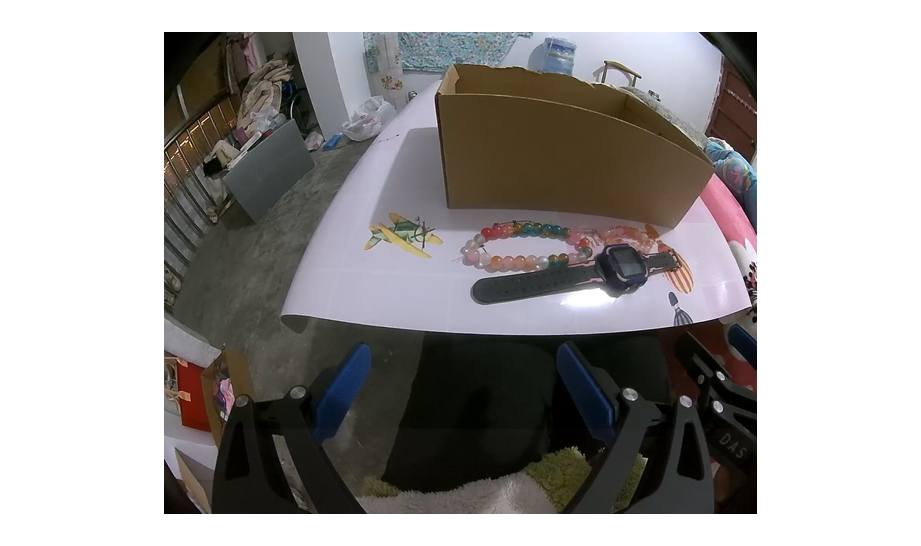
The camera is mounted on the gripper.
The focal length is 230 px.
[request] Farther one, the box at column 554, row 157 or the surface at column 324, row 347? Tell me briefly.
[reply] The surface at column 324, row 347, I'd say.
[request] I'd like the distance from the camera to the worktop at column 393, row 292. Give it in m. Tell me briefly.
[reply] About 0.166 metres.
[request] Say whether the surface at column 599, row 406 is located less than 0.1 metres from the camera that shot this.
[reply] yes
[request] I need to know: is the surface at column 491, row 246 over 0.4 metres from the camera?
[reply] no
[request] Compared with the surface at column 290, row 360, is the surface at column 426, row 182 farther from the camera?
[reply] no
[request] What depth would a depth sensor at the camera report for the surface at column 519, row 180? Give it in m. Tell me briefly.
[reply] Maybe 0.178 metres.
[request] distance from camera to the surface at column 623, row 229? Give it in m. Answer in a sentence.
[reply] It's 0.185 metres away.
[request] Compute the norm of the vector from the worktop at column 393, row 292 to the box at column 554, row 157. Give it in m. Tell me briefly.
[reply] Looks like 0.161 metres.
